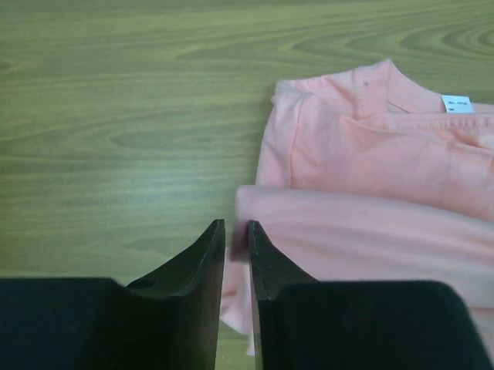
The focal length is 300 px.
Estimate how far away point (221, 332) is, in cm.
27.1
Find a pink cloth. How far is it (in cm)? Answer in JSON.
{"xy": [394, 171], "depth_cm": 24.9}
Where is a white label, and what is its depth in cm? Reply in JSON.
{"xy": [457, 104], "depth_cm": 25.0}
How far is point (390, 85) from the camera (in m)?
0.250
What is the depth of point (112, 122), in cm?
26.3
